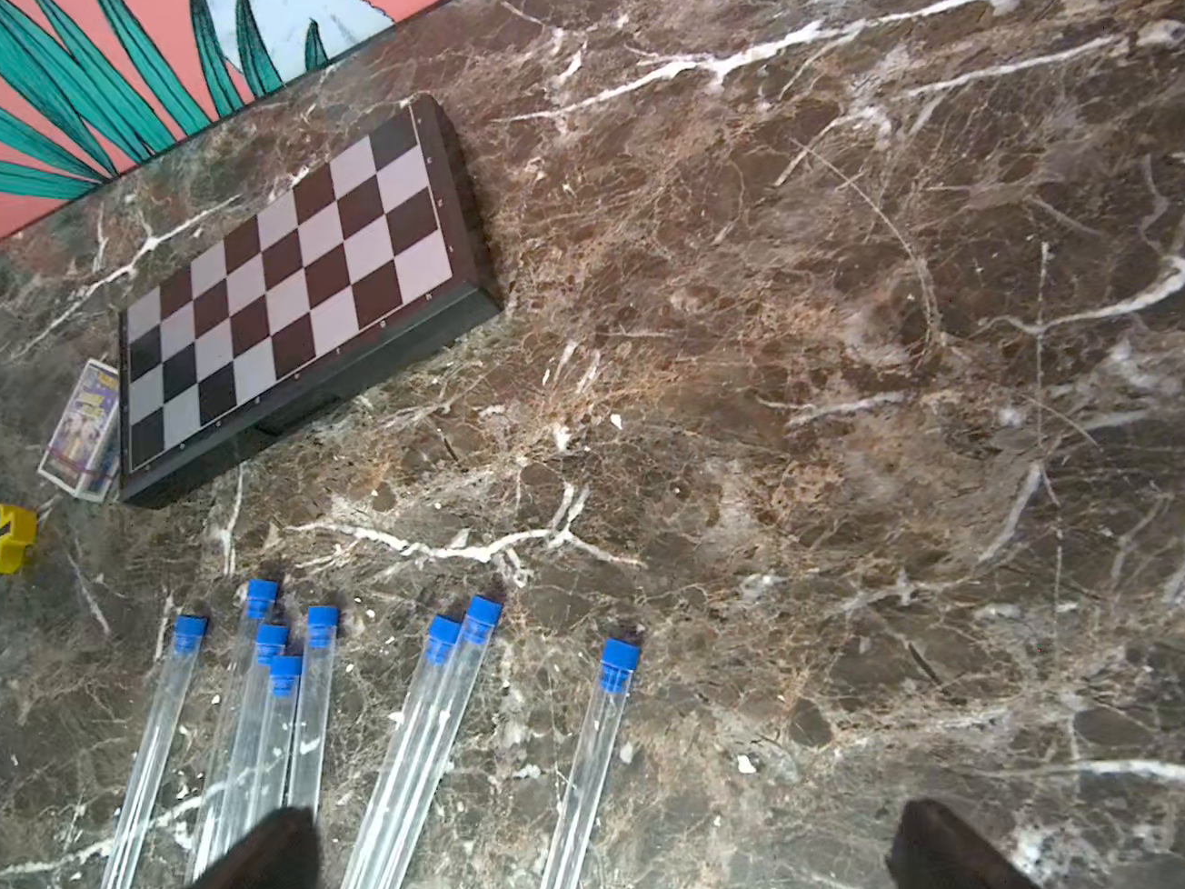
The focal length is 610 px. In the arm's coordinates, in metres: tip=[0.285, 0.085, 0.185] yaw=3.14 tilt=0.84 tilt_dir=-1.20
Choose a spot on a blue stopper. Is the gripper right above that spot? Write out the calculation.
Blue stopper: pixel (622, 654)
Going straight down, the gripper lands at: (760, 740)
Gap right in the image ≈ -0.056 m
Gap up in the image ≈ 0.032 m
Image right, in the arm's axes = (cos(yaw), sin(yaw)) = (cos(3.14), sin(3.14)) = (-1.000, 0.002)
Image up, in the arm's axes = (-sin(yaw), cos(yaw)) = (-0.002, -1.000)
Move = gap right · image right + gap up · image up = -0.056 · (-1.000, 0.002) + 0.032 · (-0.002, -1.000) = (0.056, -0.032) m
Goal = tip + move = (0.285, 0.085) + (0.056, -0.032) = (0.341, 0.053) m
Length of the move = √(0.056² + (-0.032)²) = 0.064 m
Lined up (within 0.02 m)? 0.064 ≥ 0.02, so no
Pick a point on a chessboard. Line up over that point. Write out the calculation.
Chessboard: pixel (349, 278)
Going straight down, the gripper lands at: (760, 740)
Gap right in the image ≈ -0.216 m
Gap up in the image ≈ 0.233 m
Image right, in the arm's axes = (cos(yaw), sin(yaw)) = (cos(3.14), sin(3.14)) = (-1.000, 0.002)
Image up, in the arm's axes = (-sin(yaw), cos(yaw)) = (-0.002, -1.000)
Move = gap right · image right + gap up · image up = -0.216 · (-1.000, 0.002) + 0.233 · (-0.002, -1.000) = (0.216, -0.233) m
Goal = tip + move = (0.285, 0.085) + (0.216, -0.233) = (0.501, -0.148) m
Length of the move = √(0.216² + (-0.233)²) = 0.318 m
Lined up already (within 0.02 m)? 0.318 ≥ 0.02, so no
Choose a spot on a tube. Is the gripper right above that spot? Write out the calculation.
Tube: pixel (192, 627)
Going straight down, the gripper lands at: (760, 740)
Gap right in the image ≈ -0.338 m
Gap up in the image ≈ 0.048 m
Image right, in the arm's axes = (cos(yaw), sin(yaw)) = (cos(3.14), sin(3.14)) = (-1.000, 0.002)
Image up, in the arm's axes = (-sin(yaw), cos(yaw)) = (-0.002, -1.000)
Move = gap right · image right + gap up · image up = -0.338 · (-1.000, 0.002) + 0.048 · (-0.002, -1.000) = (0.338, -0.049) m
Goal = tip + move = (0.285, 0.085) + (0.338, -0.049) = (0.623, 0.036) m
Length of the move = √(0.338² + (-0.049)²) = 0.342 m
Lined up (within 0.02 m)? 0.342 ≥ 0.02, so no
